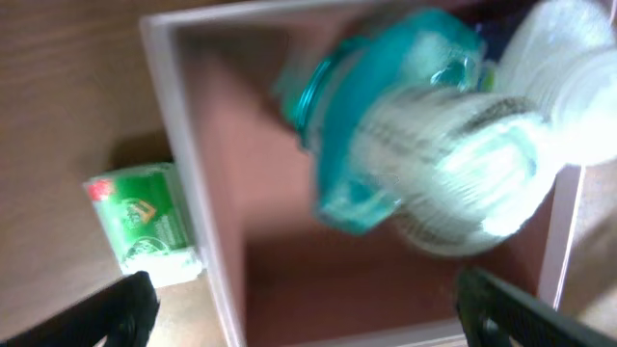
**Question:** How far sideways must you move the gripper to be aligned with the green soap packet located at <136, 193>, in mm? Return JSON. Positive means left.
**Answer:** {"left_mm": 114}

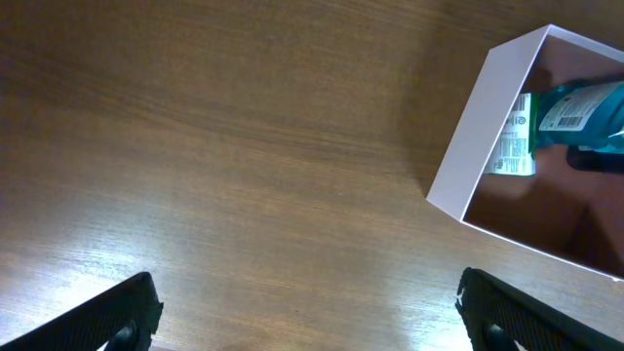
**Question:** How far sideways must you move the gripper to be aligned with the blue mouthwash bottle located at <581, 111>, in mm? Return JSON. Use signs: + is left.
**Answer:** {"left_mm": -253}

